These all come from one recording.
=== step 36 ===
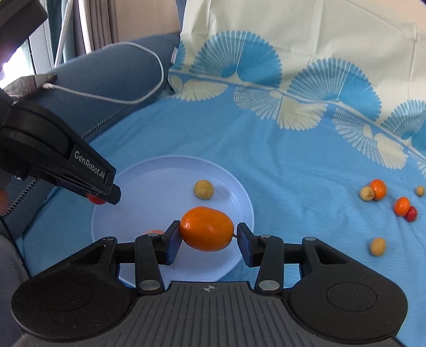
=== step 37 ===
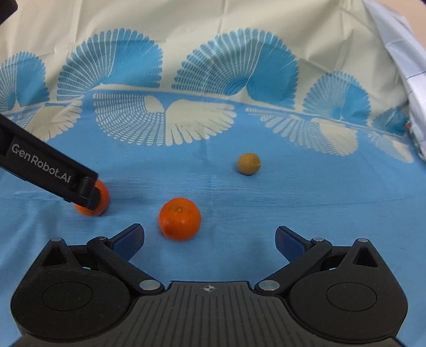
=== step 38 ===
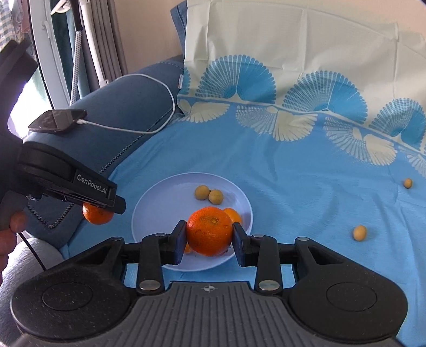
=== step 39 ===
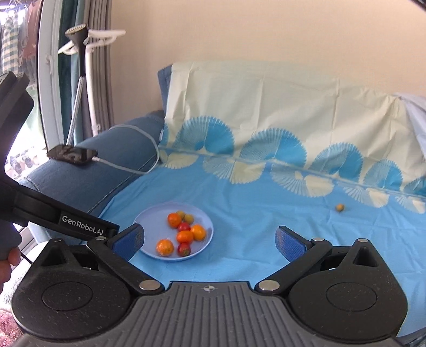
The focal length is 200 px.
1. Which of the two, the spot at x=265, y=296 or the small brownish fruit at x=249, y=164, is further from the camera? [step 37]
The small brownish fruit at x=249, y=164.
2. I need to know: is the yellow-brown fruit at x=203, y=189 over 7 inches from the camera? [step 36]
Yep.
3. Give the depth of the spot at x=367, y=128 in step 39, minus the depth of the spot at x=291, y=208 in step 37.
17.9 inches.
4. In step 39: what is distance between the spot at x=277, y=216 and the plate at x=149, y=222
14.1 inches.
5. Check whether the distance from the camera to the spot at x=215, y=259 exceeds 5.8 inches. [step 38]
Yep.
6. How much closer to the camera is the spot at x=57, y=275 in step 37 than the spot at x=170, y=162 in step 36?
9.9 inches.
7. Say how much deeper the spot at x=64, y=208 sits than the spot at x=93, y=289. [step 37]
4.8 inches.
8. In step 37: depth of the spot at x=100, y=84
13.4 inches.
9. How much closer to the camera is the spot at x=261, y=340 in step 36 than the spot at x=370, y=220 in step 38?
10.4 inches.
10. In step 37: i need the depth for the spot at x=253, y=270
5.8 inches.
